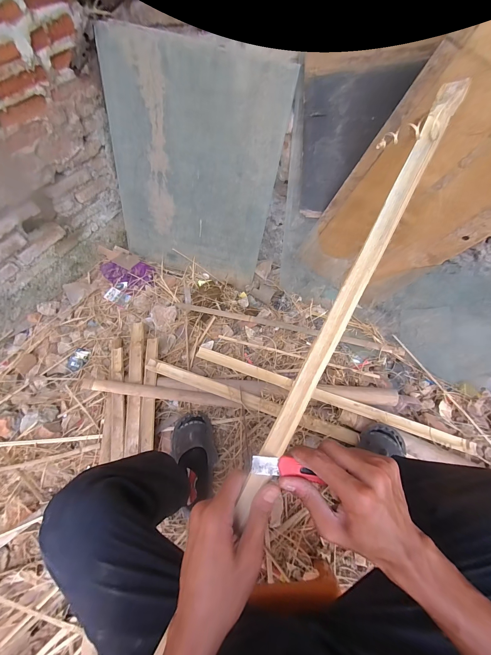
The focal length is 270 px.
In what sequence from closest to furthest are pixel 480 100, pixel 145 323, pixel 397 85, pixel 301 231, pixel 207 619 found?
pixel 207 619 < pixel 480 100 < pixel 397 85 < pixel 301 231 < pixel 145 323

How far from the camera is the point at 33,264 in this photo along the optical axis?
42.87 inches

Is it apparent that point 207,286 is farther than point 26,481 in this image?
Yes

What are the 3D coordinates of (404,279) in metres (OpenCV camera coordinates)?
(0.560, -0.168, 0.936)

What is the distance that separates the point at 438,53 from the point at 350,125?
235 mm

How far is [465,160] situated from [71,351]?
1.37m

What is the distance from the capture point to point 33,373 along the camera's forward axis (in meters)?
1.02

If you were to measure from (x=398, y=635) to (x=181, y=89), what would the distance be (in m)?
1.31

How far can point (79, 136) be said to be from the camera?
1.03 meters

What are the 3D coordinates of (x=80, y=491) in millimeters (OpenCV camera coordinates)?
(-229, 228, 370)

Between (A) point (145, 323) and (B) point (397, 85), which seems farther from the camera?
(A) point (145, 323)

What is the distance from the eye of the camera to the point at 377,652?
364mm

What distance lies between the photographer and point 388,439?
2.532 feet

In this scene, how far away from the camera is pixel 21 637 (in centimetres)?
62.8

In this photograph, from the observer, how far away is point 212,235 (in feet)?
3.61

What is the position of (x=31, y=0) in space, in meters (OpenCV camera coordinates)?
(-0.616, -0.940, 0.764)

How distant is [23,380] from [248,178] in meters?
1.11

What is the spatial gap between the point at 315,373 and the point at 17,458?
1.01 metres

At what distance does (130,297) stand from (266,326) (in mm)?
634

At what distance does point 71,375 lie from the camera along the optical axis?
100.5 cm

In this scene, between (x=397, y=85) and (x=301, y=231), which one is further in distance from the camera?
(x=301, y=231)

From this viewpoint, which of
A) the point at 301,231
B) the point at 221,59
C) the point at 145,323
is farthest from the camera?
the point at 145,323

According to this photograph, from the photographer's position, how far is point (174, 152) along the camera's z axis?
0.95 meters
